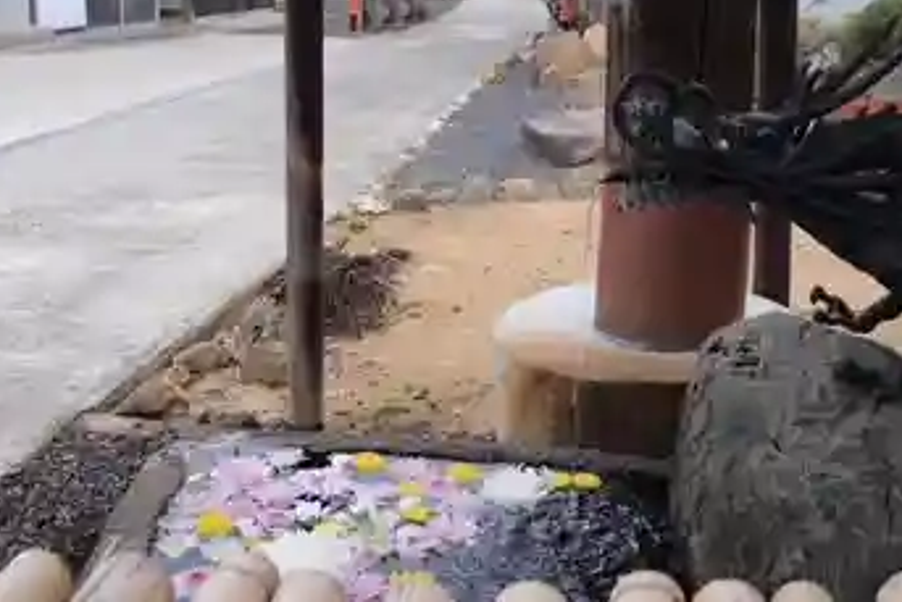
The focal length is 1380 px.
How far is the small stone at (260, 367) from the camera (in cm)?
420.7
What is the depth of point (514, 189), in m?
7.318
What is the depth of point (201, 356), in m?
4.281
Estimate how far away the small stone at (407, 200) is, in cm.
703.1
